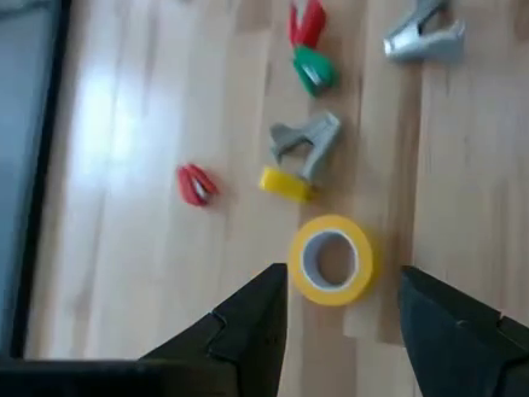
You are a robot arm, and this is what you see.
Prompt: the tape roll at [325, 293] broader than 10 cm
(yes/no)
Response: no

Prompt: Estimate the distance from the camera to the tape roll at [325, 293]. (in cm)
Response: 26.4 cm

Prompt: In this picture, how far from the camera is the silver staple remover at [412, 44]? (in cm)
Response: 26.8 cm

